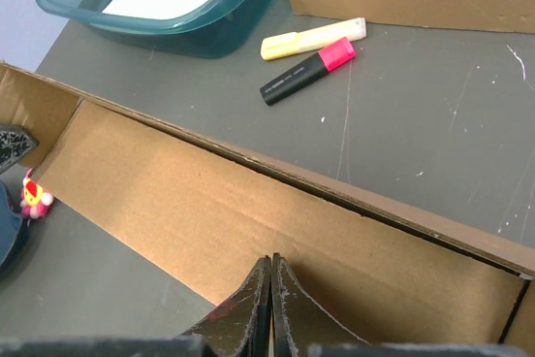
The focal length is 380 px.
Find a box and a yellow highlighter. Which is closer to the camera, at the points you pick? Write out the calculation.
Box: pixel (489, 4), depth ≈ 33.0 cm
Yellow highlighter: pixel (287, 45), depth ≈ 41.8 cm
Compare the depths: 33.0 < 41.8
Closer to the camera: box
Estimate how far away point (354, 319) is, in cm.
13.5
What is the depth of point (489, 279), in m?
0.122
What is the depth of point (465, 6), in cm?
34.1
